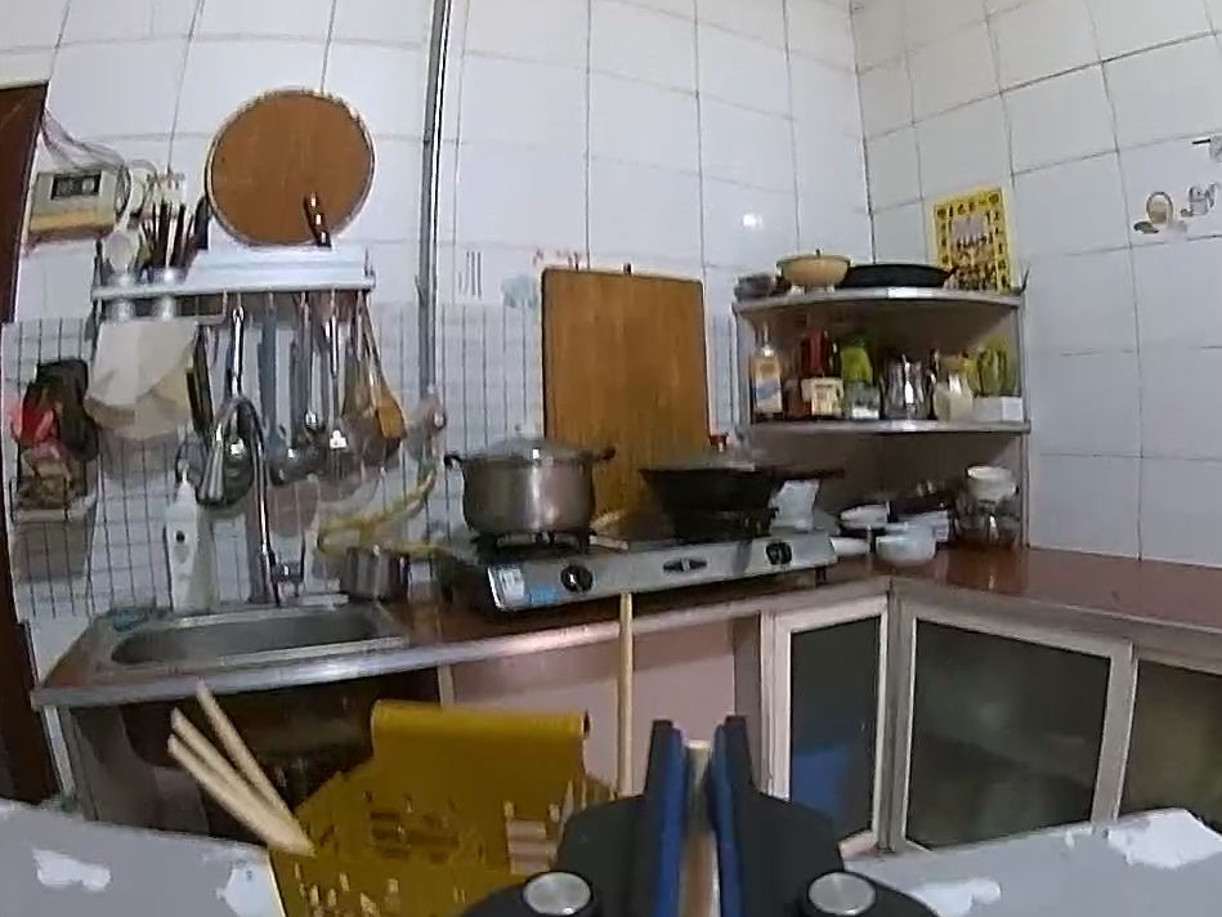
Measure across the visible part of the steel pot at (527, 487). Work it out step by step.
True size: about 16.7 cm
Edges: (531, 438), (531, 535)
Size in the image = 535 - 438 = 97 px
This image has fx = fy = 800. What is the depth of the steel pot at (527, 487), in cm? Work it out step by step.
Depth = focal length * true size / size in the image = 800 * 16.7 / 97 = 137.7 cm
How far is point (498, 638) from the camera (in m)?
1.150
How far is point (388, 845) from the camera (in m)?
0.357
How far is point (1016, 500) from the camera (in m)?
1.898
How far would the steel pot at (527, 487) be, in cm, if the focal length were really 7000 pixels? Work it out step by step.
Depth = focal length * true size / size in the image = 7000 * 16.7 / 97 = 1205.2 cm
